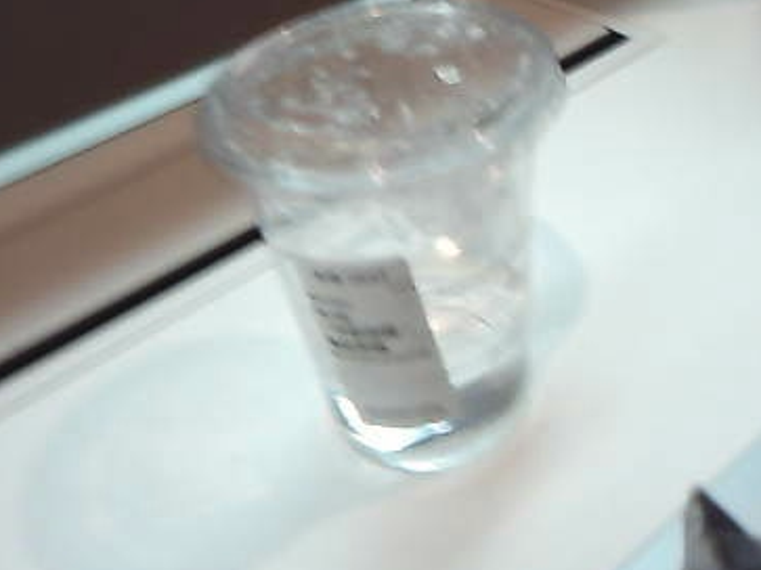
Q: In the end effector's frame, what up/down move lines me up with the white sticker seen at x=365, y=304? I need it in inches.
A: down by 2.8 inches
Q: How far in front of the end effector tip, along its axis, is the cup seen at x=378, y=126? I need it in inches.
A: approx. 5.4 inches
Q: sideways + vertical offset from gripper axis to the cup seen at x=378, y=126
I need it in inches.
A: right by 0.1 inches; down by 1.0 inches
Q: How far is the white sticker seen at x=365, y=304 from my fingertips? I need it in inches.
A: approx. 5.8 inches
